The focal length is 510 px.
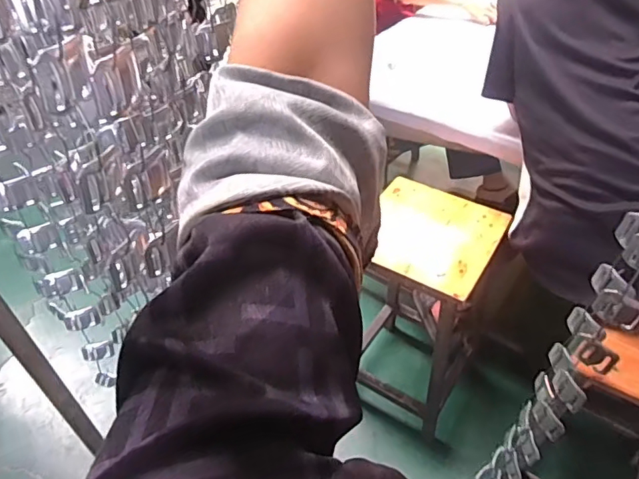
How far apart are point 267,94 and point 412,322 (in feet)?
5.079

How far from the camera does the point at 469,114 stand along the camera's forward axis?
1.200 m

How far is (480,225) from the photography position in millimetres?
1165

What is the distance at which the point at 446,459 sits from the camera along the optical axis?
4.593 feet

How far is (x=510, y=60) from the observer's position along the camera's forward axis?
3.283 feet

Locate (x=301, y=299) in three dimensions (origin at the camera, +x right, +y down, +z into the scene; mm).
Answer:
(-6, 22, 183)

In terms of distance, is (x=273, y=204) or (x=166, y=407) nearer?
(x=166, y=407)

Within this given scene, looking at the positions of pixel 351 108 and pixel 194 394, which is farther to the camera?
pixel 351 108

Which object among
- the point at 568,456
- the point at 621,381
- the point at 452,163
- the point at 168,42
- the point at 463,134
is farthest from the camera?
the point at 452,163

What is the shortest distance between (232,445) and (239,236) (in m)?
0.069

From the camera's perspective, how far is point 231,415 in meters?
0.151

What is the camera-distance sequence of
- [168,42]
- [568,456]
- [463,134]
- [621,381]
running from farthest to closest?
[568,456] > [463,134] > [621,381] > [168,42]

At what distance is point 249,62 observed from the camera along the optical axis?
246mm

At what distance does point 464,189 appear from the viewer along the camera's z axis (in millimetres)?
2358

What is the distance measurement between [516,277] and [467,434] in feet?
1.545

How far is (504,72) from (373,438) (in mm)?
1025

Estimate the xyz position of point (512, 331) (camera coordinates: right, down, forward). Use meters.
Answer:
(0.564, 0.269, 1.468)

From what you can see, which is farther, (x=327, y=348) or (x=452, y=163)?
(x=452, y=163)

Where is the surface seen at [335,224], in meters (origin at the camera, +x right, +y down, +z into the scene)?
(0.007, -0.006, 0.206)

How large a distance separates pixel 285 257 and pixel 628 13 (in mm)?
998

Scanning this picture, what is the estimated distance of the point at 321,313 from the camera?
0.185 metres

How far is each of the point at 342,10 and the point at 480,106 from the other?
103.0 cm

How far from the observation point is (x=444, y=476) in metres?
1.389
